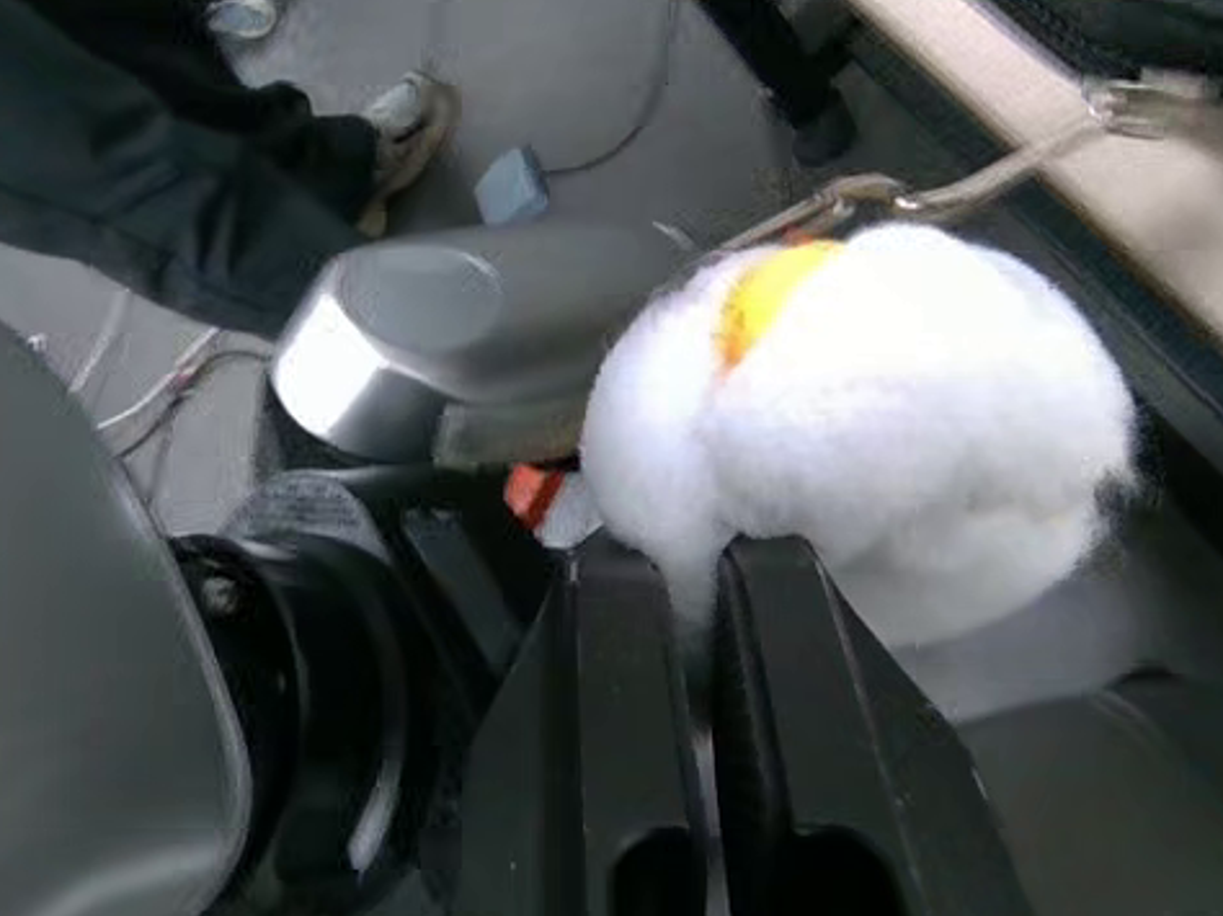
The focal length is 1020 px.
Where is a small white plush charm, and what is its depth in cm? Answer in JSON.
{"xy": [891, 398], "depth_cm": 8.7}
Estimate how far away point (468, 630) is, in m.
0.146
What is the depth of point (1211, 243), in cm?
19.8
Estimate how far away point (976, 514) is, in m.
0.098
